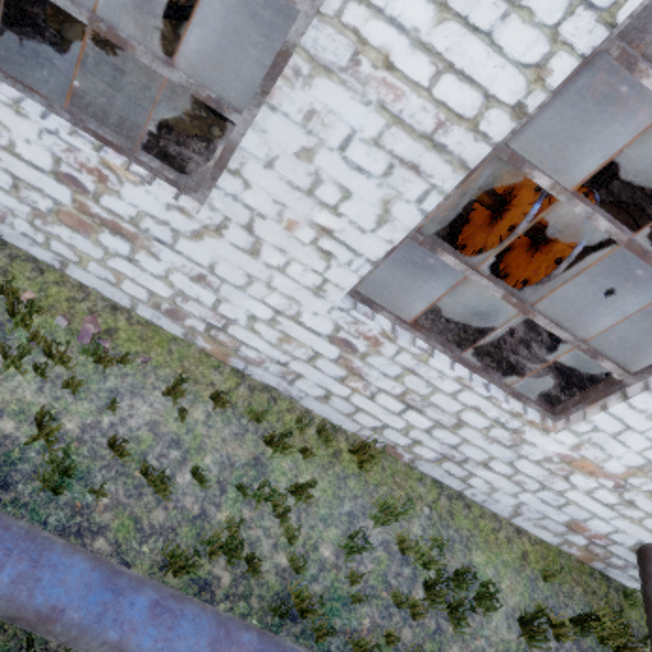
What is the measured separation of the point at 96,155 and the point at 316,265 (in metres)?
2.23

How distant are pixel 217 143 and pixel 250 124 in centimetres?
379

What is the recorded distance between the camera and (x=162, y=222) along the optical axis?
5.70 m

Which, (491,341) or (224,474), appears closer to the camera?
(224,474)

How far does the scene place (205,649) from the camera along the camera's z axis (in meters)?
4.13

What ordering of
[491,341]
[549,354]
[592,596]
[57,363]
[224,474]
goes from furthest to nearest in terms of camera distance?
[549,354], [491,341], [592,596], [224,474], [57,363]

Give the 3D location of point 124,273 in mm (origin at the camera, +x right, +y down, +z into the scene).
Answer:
(-2170, -566, 6314)

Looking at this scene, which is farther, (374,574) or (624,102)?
(624,102)

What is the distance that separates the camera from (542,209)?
33.6ft

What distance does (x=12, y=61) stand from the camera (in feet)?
23.1

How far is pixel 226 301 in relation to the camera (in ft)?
20.7

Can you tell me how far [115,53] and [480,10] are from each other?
19.9 ft

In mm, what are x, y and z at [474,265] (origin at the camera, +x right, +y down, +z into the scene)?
(1347, -558, 5630)

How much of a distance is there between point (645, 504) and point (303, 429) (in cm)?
416

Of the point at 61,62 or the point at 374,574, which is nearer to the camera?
the point at 374,574

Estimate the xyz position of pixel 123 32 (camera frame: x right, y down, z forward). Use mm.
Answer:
(-1611, -2310, 4629)

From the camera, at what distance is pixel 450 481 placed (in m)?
7.91

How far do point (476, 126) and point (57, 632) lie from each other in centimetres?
451

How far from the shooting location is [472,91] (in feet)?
14.0

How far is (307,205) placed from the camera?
206 inches

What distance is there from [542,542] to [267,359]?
15.4ft

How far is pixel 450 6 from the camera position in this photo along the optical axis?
154 inches

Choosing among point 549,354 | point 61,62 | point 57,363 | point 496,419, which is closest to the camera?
point 57,363
